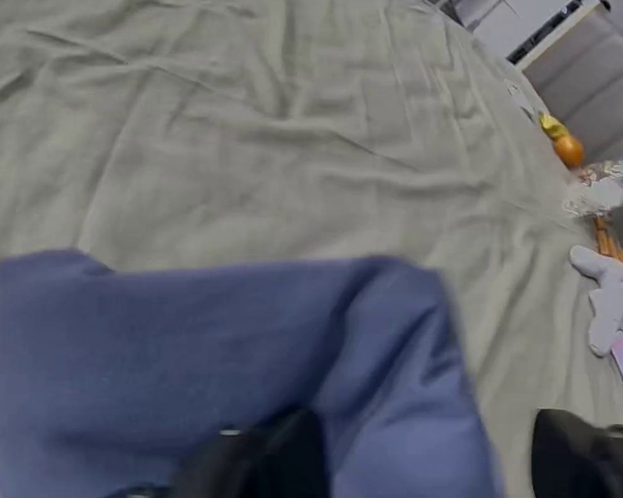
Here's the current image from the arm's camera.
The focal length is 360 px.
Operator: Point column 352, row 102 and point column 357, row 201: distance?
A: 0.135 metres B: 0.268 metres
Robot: A
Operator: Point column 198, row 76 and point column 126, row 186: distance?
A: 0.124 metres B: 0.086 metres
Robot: A
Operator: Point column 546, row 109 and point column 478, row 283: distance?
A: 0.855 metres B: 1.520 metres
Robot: A
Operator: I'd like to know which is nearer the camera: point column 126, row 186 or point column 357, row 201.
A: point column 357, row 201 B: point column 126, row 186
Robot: B
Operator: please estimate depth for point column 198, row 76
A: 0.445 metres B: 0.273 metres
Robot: B
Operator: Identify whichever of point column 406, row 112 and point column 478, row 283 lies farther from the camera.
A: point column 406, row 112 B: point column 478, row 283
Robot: A
